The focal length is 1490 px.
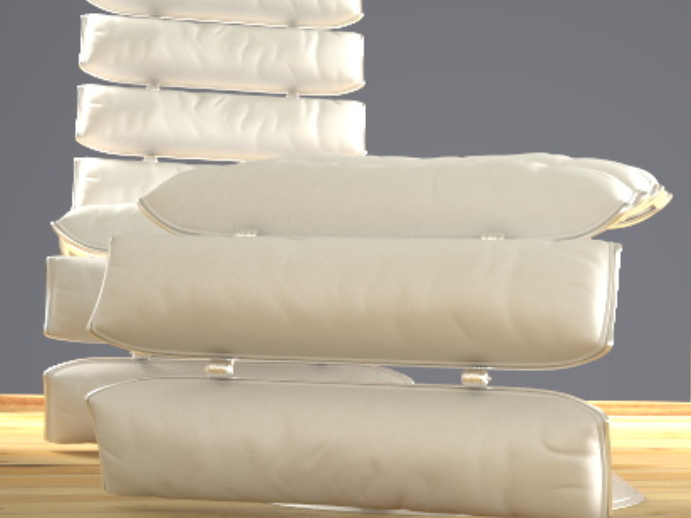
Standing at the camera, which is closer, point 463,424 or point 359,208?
point 463,424

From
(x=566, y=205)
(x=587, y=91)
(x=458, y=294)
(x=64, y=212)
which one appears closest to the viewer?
(x=458, y=294)

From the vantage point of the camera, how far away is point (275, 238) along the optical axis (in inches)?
62.6

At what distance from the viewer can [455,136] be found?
3.68m

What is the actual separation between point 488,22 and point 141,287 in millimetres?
2282

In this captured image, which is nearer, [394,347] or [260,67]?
[394,347]

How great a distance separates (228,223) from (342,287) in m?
0.23

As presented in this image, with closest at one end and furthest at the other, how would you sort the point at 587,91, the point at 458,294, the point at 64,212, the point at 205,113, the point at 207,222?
the point at 458,294
the point at 207,222
the point at 205,113
the point at 64,212
the point at 587,91

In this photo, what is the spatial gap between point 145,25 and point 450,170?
152cm

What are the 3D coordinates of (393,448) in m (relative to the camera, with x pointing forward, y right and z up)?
(1.49, 0.05, -0.19)

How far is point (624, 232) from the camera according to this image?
3806 mm

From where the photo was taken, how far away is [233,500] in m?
1.58

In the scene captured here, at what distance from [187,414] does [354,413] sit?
18 centimetres

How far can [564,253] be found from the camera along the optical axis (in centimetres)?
148

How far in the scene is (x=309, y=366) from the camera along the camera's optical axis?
2374mm

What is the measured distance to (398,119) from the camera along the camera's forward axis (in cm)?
364

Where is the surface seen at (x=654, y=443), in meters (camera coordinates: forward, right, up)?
(2.80, 0.59, -0.35)

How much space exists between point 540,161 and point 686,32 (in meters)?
2.27

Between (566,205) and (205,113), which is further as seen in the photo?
(205,113)

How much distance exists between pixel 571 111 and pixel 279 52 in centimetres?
101

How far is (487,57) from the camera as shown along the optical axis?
3710mm

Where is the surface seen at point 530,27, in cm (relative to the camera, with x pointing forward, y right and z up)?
(375, 47, 58)

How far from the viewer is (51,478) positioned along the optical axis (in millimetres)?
1933
